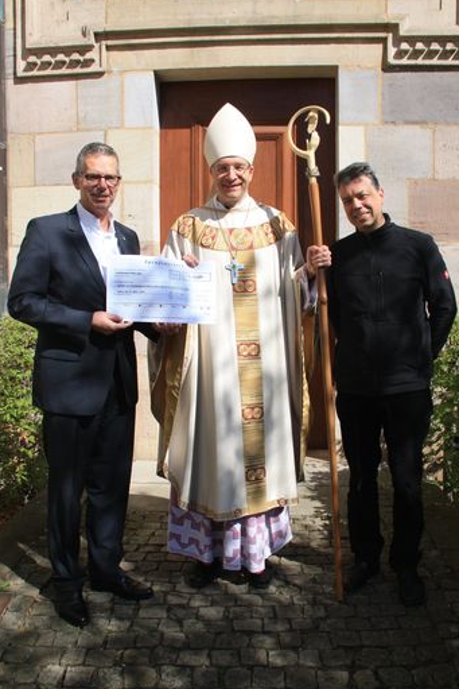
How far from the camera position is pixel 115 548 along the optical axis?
326cm

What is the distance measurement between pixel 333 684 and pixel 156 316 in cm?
163

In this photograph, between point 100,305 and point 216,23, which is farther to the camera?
point 216,23

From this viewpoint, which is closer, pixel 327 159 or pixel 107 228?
pixel 107 228

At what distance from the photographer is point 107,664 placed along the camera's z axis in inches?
106

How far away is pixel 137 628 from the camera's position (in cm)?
294

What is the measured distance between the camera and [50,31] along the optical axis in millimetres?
5438

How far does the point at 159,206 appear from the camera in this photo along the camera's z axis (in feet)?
18.6

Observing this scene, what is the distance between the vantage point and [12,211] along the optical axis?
5591 millimetres

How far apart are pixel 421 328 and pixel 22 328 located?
2.70 m

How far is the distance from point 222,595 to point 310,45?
4118 millimetres

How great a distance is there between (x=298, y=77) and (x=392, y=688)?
4549 millimetres

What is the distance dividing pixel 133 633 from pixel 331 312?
174 cm

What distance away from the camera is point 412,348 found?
315cm

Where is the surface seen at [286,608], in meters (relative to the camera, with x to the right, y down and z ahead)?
(0.26, 1.21, 3.13)

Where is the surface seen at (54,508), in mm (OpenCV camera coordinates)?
(-791, 742, 3086)

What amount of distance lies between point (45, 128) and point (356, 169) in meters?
3.32

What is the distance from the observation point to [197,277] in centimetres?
315

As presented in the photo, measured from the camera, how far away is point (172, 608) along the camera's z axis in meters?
3.13

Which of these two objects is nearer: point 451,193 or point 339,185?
point 339,185

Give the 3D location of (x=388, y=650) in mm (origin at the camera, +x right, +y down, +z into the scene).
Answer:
(643, 1237, 2780)
